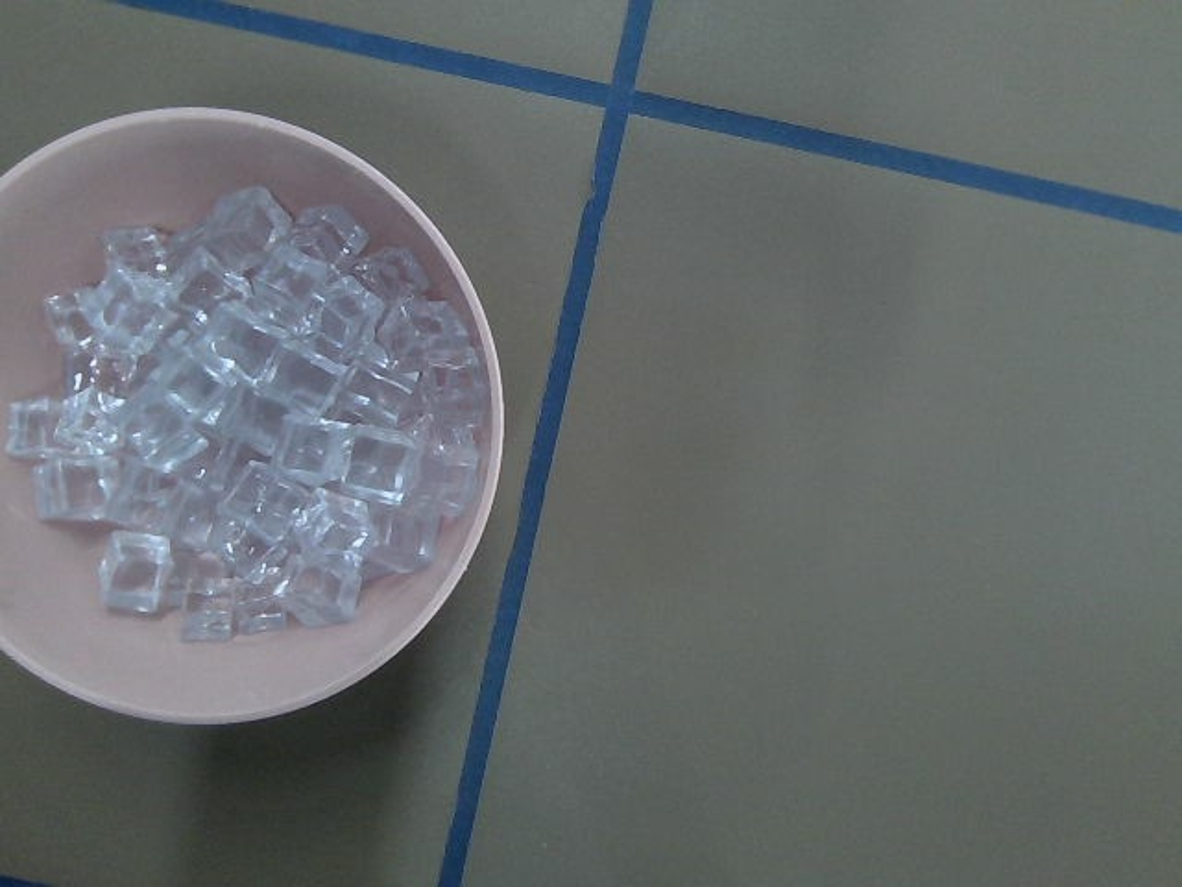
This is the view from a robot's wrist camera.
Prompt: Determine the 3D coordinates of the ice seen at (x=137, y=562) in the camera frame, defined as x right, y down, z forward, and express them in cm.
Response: -17.6, 4.7, 33.1

